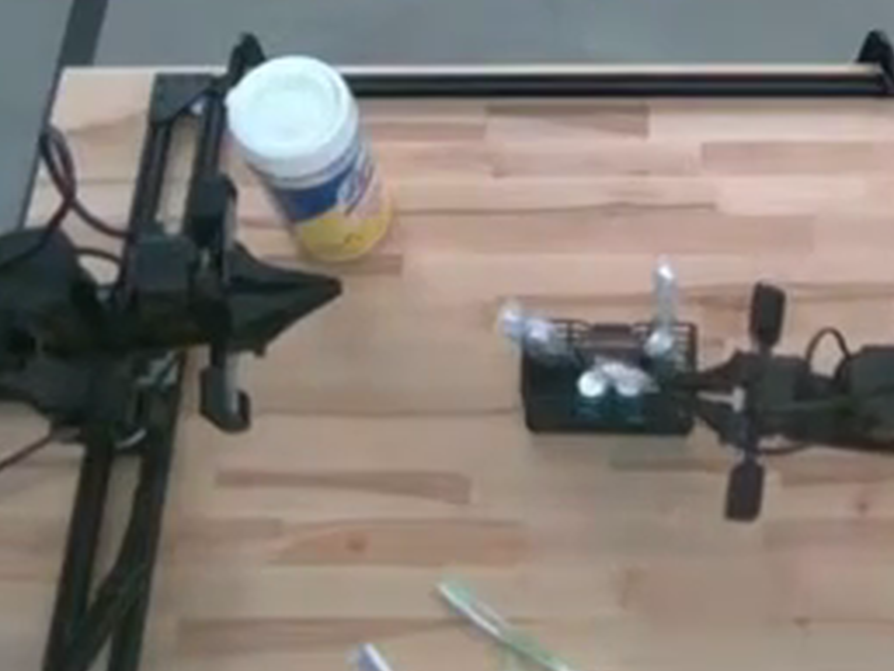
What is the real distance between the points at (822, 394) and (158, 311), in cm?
50.5
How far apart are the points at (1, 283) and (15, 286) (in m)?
0.01
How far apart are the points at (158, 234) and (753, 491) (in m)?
0.48
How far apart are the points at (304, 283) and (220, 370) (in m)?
0.09
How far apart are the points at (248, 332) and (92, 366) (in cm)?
22.6
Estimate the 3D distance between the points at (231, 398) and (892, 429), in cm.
47.9
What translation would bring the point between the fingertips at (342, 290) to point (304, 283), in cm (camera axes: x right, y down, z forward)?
-2.6, -0.5, -0.9
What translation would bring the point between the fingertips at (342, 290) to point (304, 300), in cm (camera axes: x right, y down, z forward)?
-2.4, 0.7, -1.4
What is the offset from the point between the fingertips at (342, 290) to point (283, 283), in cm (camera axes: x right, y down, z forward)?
-4.0, -0.6, -1.2
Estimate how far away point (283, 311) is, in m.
0.79
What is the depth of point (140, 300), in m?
0.77
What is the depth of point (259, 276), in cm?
79.3
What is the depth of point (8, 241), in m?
0.71
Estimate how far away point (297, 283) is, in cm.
80.0
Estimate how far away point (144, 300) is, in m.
0.77
